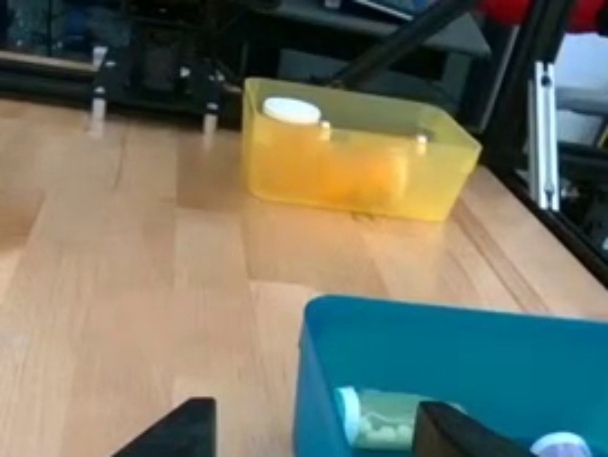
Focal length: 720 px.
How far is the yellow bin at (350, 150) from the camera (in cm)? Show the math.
Real span ≈ 18.3 cm
Edge pixels: (245, 136), (472, 169)
Span in pixels = √((472 − 245)² + (169 − 136)²) = 229 px
Depth = focal length × real span ÷ span in pixels = 720 × 18.3 ÷ 229 = 57.5 cm
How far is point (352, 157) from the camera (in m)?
0.56
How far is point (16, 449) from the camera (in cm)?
30.1
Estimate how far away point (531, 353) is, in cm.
34.6
